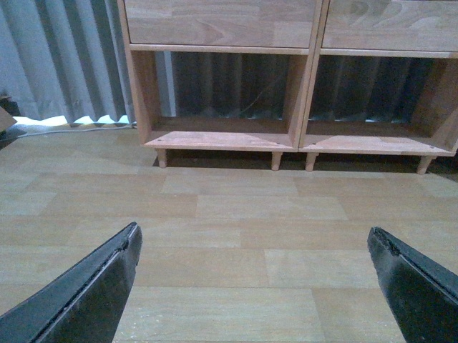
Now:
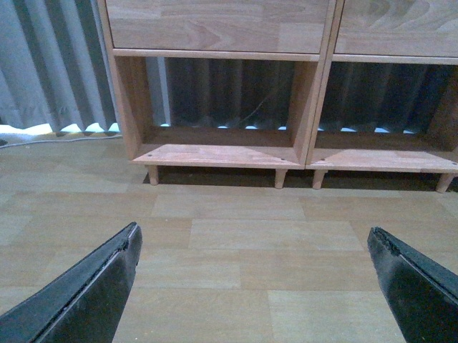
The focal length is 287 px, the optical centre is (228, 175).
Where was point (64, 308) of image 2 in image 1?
on the gripper
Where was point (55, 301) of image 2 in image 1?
on the gripper
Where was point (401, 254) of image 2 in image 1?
on the gripper
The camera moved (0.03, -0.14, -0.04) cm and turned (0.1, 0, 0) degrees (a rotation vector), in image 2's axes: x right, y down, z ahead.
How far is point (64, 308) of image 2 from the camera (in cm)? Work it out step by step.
Match in image 1: it moves with the camera, so can't triangulate
Depth by eye ≈ 6.3 cm
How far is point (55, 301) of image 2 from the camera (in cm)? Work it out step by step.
Match in image 1: it moves with the camera, so can't triangulate
Depth by eye ≈ 6.5 cm
